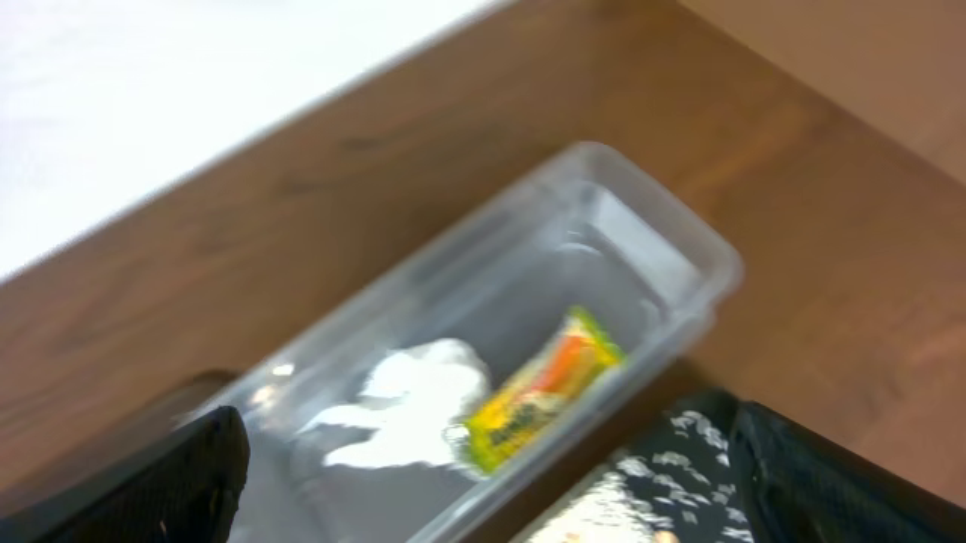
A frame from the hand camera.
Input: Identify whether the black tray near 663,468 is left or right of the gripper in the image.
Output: To grasp the black tray near 663,468, the jaws have to slide right.
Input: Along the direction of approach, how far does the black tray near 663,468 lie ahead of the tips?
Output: The approach-axis offset between the TCP and the black tray near 663,468 is 17.3 centimeters.
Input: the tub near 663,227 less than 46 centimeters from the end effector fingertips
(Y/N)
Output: Y
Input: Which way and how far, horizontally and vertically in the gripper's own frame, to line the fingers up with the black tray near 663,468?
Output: The alignment correction needed for the black tray near 663,468 in the gripper's own frame is 12.4 centimeters right and 18.8 centimeters down.
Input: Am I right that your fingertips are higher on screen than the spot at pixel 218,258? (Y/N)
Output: N.
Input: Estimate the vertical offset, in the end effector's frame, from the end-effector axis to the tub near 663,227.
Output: The up/down move of the end effector in its own frame that lines it up with the tub near 663,227 is 3.8 centimeters down.
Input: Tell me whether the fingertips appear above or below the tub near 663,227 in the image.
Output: The fingertips appear below the tub near 663,227 in the image.
